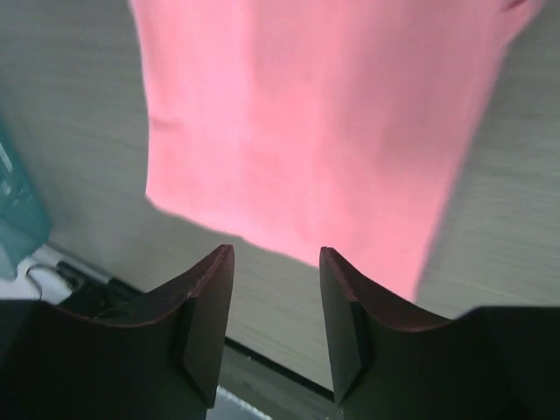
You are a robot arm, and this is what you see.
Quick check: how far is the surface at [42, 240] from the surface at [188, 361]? Approximately 56.6 cm.
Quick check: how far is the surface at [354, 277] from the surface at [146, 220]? Approximately 33.6 cm.
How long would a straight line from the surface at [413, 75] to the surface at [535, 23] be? Approximately 5.3 cm.
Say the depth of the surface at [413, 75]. Approximately 18.2 cm.
